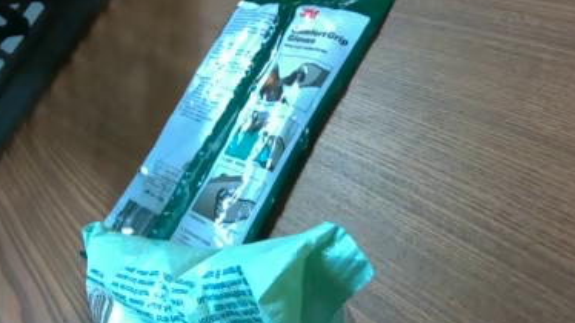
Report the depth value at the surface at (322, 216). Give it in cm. roughly 31.8 centimeters
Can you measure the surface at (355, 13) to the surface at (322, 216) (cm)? roughly 15.4 centimeters
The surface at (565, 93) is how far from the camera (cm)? roughly 27.7 centimeters
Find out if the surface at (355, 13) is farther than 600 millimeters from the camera no
